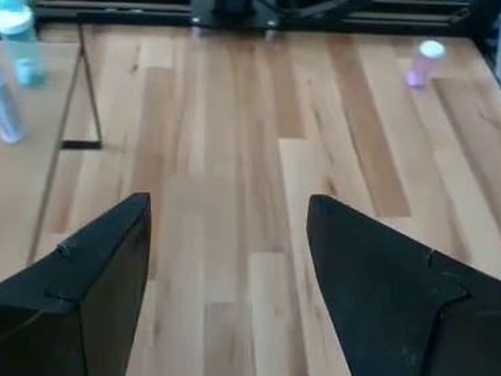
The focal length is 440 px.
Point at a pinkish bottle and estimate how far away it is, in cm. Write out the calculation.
Position in the image: (430, 54)
Edge pixels: (414, 86), (436, 42)
Size in the image = √((436 - 414)² + (86 - 42)²) = 49 px
Physical size ≈ 6.5 cm
Distance from the camera = focal length × physical size / size in the image = 440 × 6.5 / 49 = 58.4 cm
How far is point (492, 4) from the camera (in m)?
0.608
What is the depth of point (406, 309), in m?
0.068
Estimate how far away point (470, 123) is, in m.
0.544
